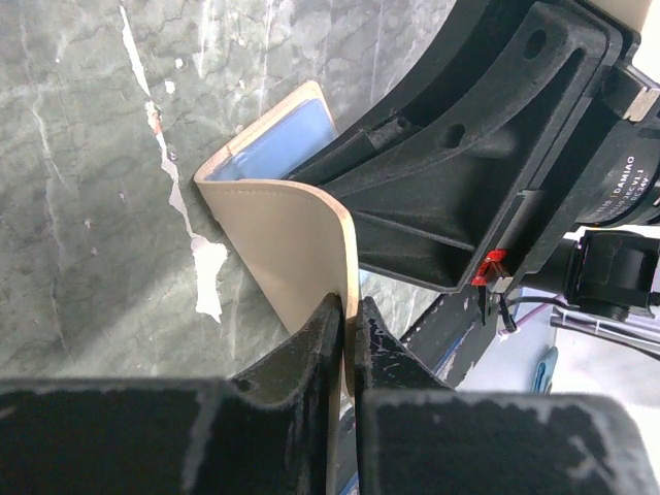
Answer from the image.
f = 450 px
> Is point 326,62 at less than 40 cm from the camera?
Yes
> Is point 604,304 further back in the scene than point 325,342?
Yes
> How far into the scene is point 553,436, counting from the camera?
Around 3.1 cm
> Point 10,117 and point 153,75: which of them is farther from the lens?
Point 153,75
